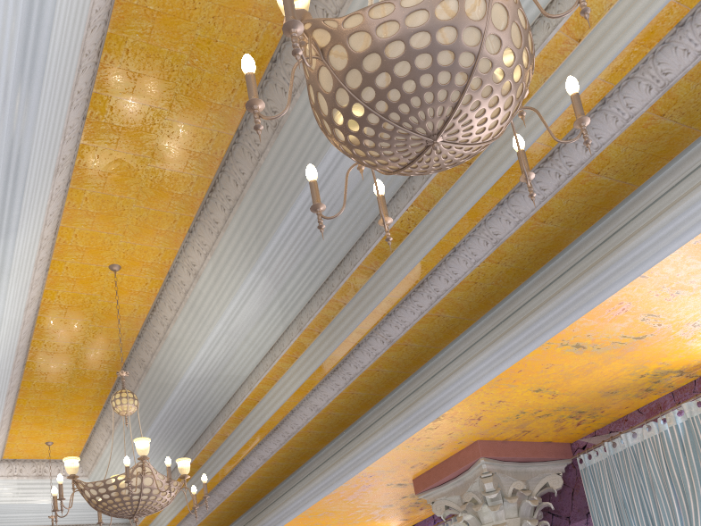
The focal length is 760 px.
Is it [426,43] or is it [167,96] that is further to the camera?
[167,96]

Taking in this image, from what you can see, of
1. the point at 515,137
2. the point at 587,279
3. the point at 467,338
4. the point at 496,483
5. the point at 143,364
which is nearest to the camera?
the point at 515,137

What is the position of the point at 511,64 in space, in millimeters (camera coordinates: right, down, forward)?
(459, -540, 2385)

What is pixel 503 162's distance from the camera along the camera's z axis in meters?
4.36

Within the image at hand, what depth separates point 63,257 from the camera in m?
6.18

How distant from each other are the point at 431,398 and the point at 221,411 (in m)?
2.70

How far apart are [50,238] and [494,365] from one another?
10.9 feet

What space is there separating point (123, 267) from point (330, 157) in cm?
235

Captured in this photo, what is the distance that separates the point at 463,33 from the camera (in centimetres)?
228

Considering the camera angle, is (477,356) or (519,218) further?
(477,356)

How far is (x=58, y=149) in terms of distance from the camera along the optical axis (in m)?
4.93

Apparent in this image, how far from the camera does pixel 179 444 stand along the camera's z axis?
828cm

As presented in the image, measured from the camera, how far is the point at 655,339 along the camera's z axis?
194 inches

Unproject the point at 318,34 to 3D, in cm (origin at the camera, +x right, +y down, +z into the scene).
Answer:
(-9, -61, 238)

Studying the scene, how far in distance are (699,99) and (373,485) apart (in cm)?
431

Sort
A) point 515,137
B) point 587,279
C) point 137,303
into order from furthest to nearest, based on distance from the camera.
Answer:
point 137,303 > point 587,279 > point 515,137

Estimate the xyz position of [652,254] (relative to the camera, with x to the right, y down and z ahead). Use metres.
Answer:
(1.56, -0.04, 4.06)

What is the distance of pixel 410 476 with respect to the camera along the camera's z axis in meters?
6.82

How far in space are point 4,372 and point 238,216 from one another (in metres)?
2.90

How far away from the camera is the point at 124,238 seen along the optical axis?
6.10 metres

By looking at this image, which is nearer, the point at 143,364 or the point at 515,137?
the point at 515,137

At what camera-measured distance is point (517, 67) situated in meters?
2.41

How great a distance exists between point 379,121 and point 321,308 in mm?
3434
